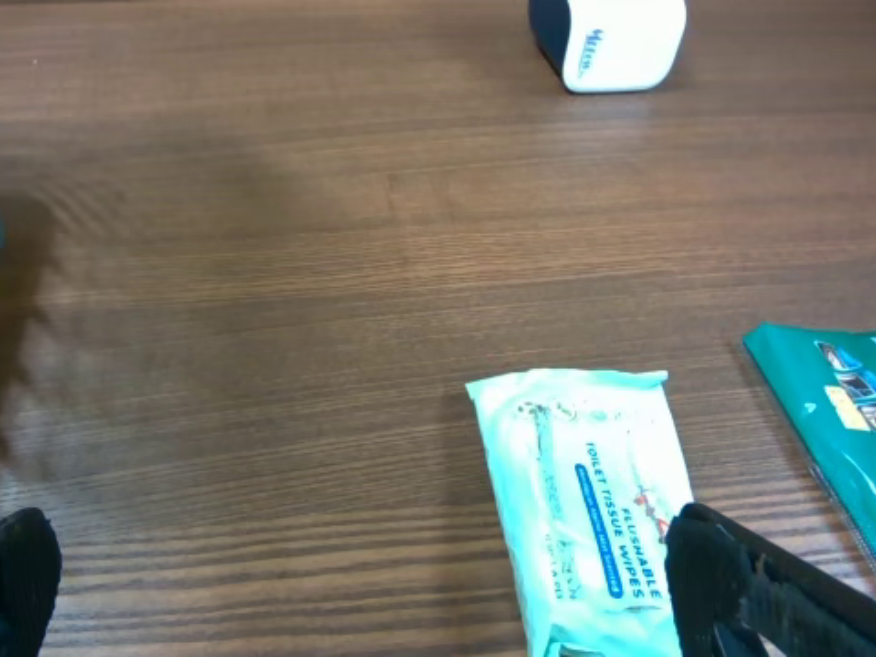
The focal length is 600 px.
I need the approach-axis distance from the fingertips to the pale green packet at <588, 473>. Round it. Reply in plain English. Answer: 0.10 meters in the pointing direction.
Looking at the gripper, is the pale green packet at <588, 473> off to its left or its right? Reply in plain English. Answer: Pretty sure it's right.
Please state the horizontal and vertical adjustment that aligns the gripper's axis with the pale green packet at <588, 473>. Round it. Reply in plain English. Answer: Go 0.08 meters to the right and 0.07 meters down.
